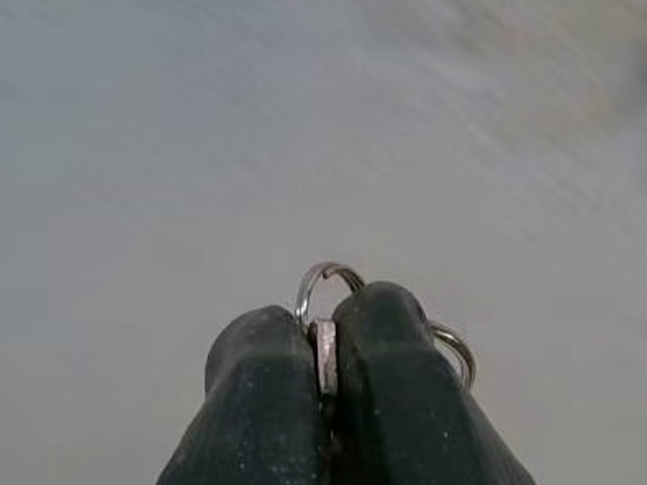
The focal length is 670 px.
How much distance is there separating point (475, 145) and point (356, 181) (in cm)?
3.3

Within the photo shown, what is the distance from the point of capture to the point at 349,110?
0.584 ft

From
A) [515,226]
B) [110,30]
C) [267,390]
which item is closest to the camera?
[267,390]

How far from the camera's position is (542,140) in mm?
187

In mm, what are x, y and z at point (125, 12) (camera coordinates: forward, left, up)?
(158, 48, 55)

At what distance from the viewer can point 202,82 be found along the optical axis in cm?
17.0

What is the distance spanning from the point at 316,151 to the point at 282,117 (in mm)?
14

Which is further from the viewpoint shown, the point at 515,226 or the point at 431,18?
the point at 515,226

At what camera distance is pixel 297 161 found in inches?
7.25

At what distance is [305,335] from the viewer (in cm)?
8.9

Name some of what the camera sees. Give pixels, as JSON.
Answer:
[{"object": "silver key ring", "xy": [325, 272]}]

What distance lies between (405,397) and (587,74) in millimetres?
137

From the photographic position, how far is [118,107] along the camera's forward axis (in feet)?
0.56

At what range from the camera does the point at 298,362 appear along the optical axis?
0.244 ft

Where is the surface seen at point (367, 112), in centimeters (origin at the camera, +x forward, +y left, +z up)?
(17.9, -1.1, 3.4)

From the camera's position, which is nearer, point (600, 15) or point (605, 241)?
point (600, 15)

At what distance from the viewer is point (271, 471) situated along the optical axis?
0.195 ft

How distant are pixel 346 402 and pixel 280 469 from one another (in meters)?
0.02
